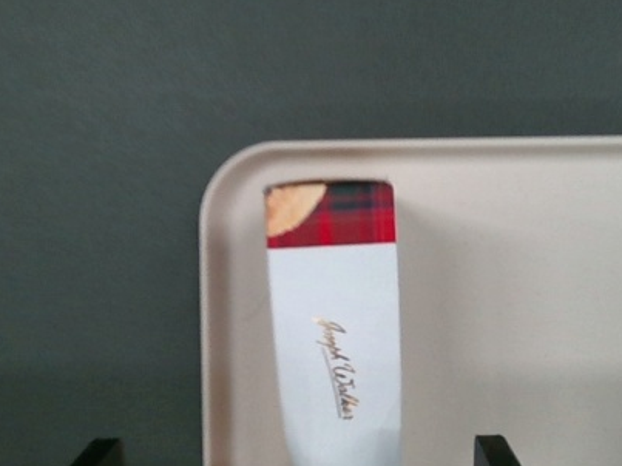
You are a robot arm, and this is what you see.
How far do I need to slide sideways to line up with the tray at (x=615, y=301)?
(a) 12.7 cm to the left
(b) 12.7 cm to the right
(b)
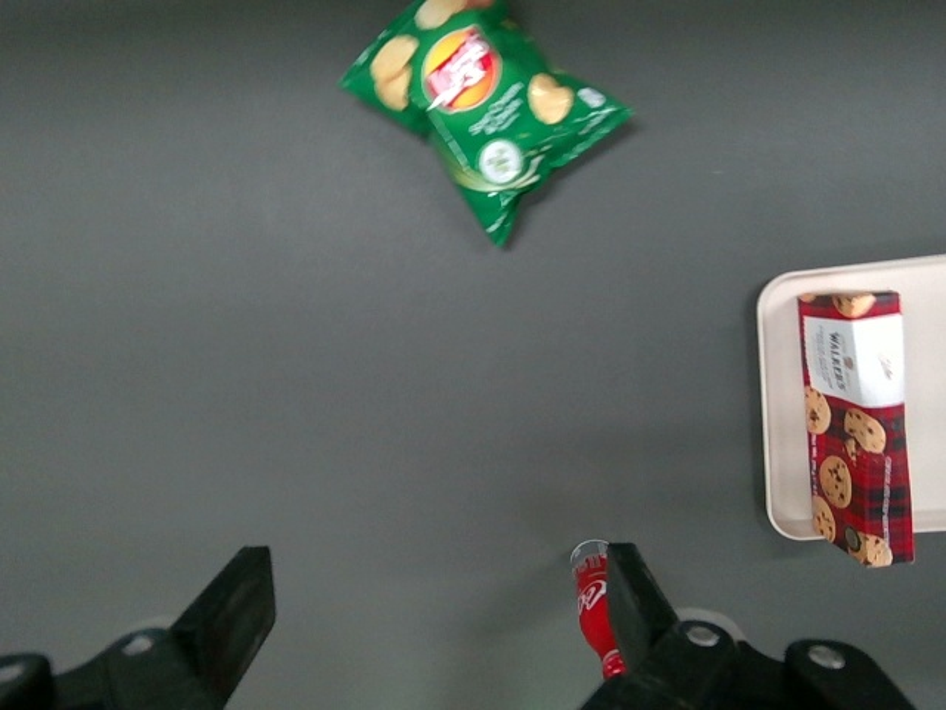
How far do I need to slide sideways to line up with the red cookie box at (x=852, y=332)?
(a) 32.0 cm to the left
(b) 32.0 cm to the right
(b)
